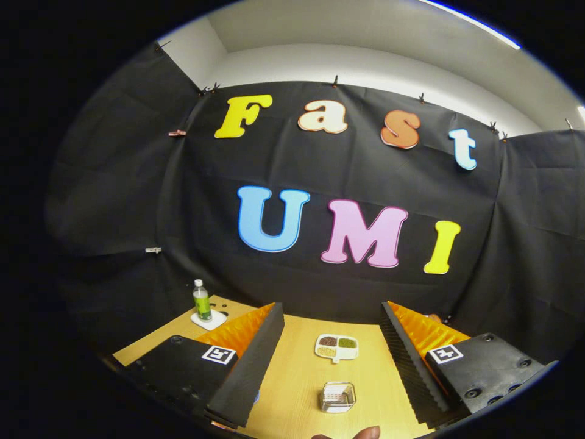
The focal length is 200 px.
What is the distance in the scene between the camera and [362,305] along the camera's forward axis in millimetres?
816

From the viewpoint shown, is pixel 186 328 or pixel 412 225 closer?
pixel 186 328

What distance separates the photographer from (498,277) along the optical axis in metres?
0.561

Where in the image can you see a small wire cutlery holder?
(336, 396)

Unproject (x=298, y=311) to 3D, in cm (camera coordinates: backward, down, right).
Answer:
(-88.8, 51.6, 0.8)

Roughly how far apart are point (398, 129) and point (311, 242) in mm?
752

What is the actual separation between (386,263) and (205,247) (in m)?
0.908

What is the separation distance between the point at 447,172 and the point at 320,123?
680 millimetres

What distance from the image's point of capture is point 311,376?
42.4 centimetres

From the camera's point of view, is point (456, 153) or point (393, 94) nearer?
point (456, 153)

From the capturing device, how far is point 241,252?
0.947 meters

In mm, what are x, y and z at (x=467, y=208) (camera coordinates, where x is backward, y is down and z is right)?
(-697, -77, 834)

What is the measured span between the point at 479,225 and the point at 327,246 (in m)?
0.799

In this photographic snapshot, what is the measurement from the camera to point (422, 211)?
0.755 m

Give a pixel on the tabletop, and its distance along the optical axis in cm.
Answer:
[300,372], 44.7 cm

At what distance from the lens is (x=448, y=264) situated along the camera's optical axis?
2.366ft

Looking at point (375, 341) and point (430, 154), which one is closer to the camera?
point (375, 341)

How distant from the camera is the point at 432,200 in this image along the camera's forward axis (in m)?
0.743

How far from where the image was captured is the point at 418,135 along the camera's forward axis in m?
0.751
